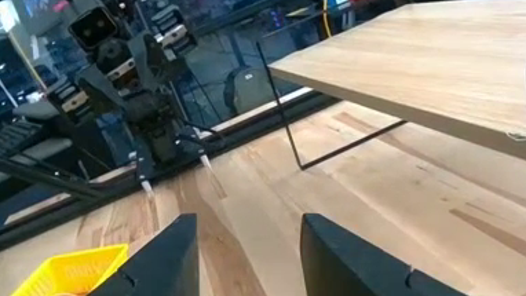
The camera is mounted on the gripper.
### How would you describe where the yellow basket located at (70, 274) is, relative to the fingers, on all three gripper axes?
The end effector reaches the yellow basket located at (70, 274) with its fingertips after moving 17 cm to the left, 23 cm down and 31 cm forward.

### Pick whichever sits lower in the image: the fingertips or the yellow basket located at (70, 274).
In the image, the yellow basket located at (70, 274) appears lower than the fingertips.

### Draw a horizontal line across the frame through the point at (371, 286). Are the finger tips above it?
Yes.

